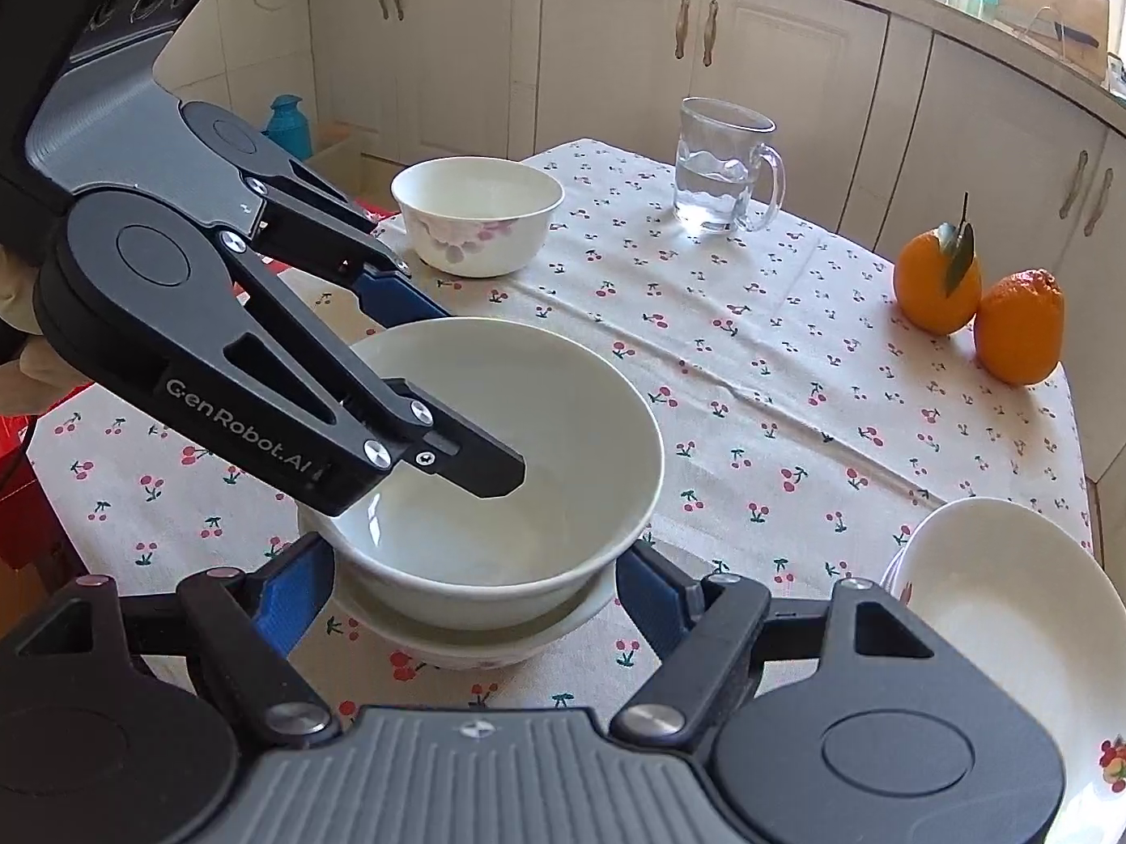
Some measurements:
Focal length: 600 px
From the viewpoint of this photo, the plate at <966, 582> is 203 millimetres away.
From the viewpoint of this photo, the white bowl at <503, 227> is 337 millimetres away.
The width of the white bowl at <503, 227> is 88 millimetres.
